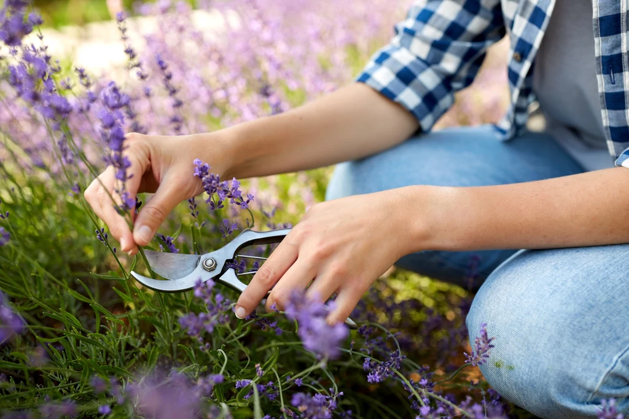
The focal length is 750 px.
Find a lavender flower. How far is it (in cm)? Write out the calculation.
Location: (115, 140)
Edges: (109, 83), (125, 212)
Size in the image = √((125 − 109)² + (212 − 83)²) = 130 px
Real size ≈ 9.7 cm
Depth = focal length × real size / size in the image = 750 × 9.7 / 130 = 56.0 cm
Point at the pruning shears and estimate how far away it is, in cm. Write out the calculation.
Location: (210, 266)
Edges: (131, 273), (349, 319)
Size in the image = √((349 − 131)² + (319 − 273)²) = 223 px
Real size ≈ 19.3 cm
Depth = focal length × real size / size in the image = 750 × 19.3 / 223 = 64.9 cm
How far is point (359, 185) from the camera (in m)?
0.91
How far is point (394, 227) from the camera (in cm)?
64.0
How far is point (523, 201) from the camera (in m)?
0.66
